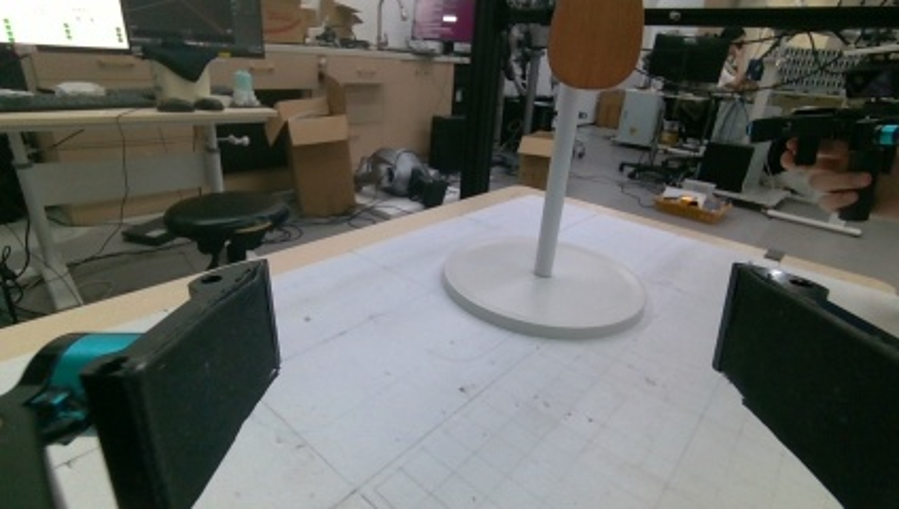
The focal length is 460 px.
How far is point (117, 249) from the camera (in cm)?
196.5
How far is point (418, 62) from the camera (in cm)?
330.9
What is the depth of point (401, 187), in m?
2.745
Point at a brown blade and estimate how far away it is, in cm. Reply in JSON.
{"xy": [596, 26], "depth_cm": 35.7}
